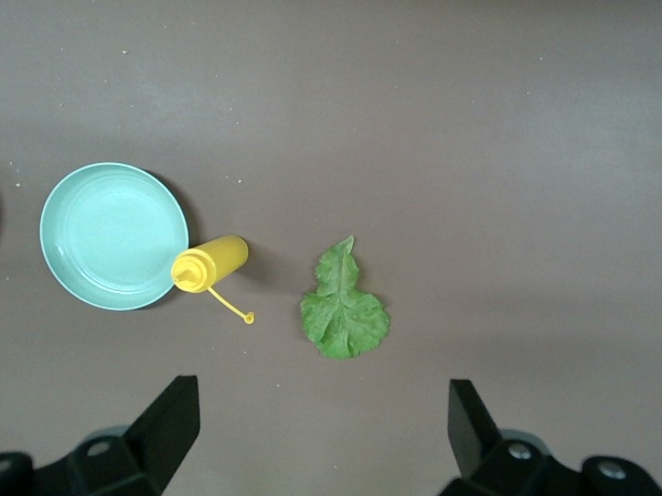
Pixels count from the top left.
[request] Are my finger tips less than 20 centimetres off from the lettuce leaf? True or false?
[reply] false
